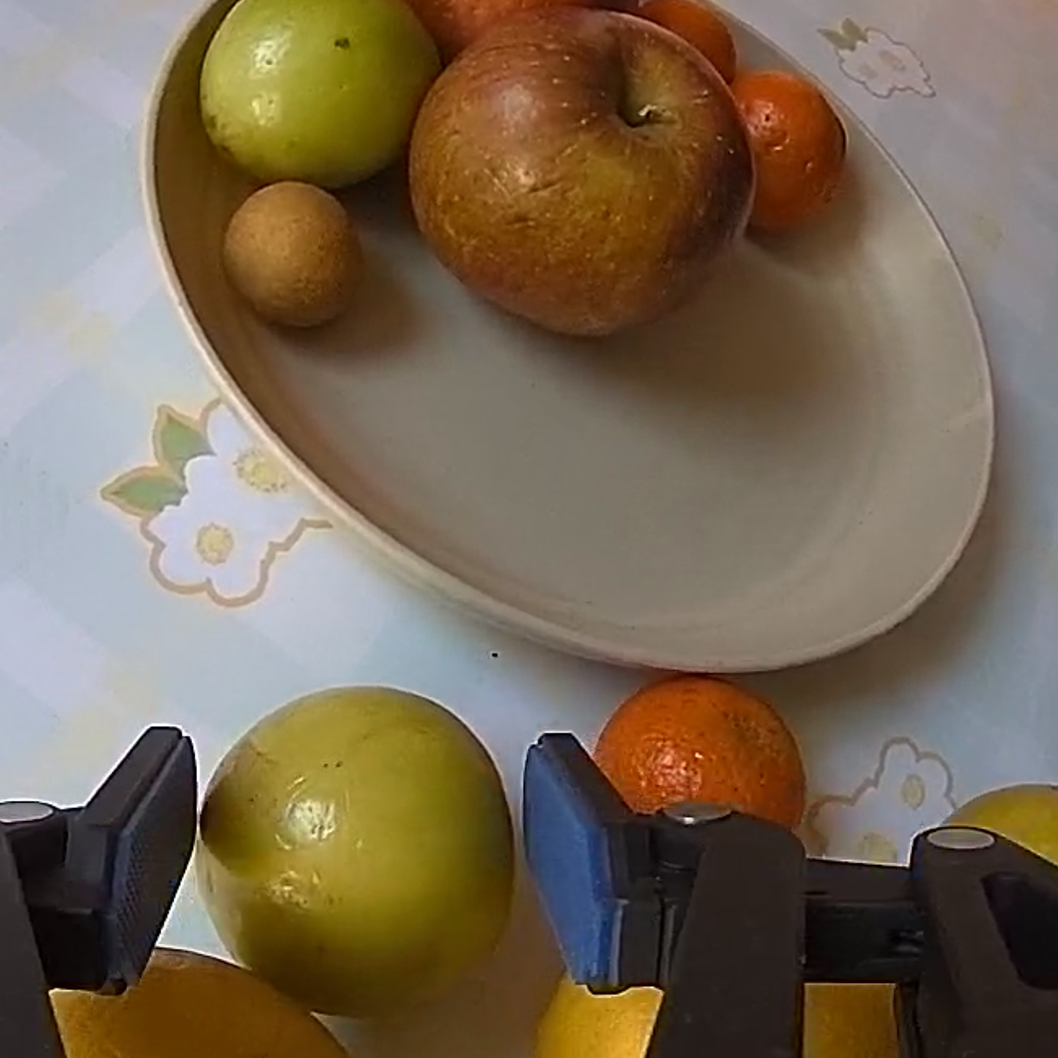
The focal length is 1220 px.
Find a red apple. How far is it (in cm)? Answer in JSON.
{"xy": [581, 174], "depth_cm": 20.2}
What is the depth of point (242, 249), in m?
0.220
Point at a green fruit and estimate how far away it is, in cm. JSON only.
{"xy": [317, 72], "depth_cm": 22.1}
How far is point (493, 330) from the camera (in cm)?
25.0
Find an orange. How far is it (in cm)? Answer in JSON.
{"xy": [688, 738], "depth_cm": 18.9}
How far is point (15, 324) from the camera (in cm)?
22.5
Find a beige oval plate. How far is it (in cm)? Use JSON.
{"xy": [743, 481], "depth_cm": 25.1}
